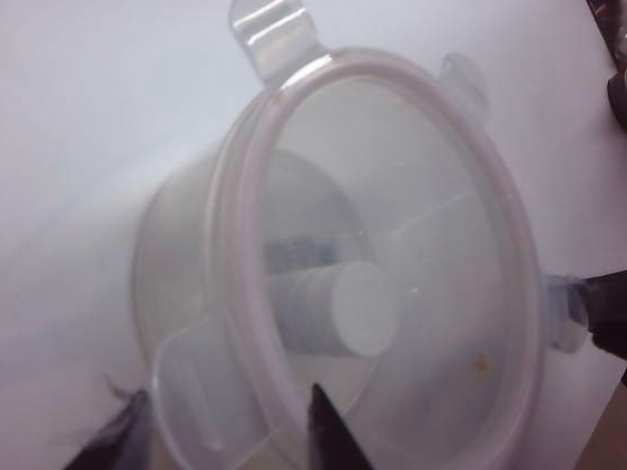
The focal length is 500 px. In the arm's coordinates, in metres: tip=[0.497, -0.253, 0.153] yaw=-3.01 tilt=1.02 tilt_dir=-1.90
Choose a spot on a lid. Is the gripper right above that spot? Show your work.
Lid: at (373, 268)
Spot straight below the gripper: (191, 404)
Error right in the image ≈ 0.078 m
Error up in the image ≈ 0.045 m
Image right, in the arm's axes = (cos(yaw), sin(yaw)) = (cos(-3.01), sin(-3.01)) = (-0.991, -0.131)
Image up, in the arm's axes = (-sin(yaw), cos(yaw)) = (0.131, -0.991)
Move = error right × image right + error up × image up = 0.078 × (-0.991, -0.131) + 0.045 × (0.131, -0.991) = (-0.071, -0.055) m
Target = tip + move = (0.497, -0.253) + (-0.071, -0.055) = (0.426, -0.308) m
Length of the move = √((-0.071)² + (-0.055)²) = 0.090 m
Lined up (within 0.02 m)? 0.090 ≥ 0.02, so no
